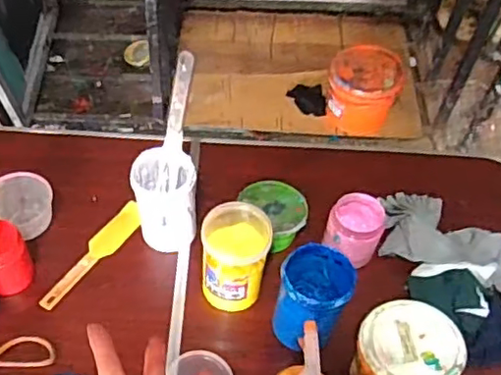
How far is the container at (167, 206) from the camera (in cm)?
96.8
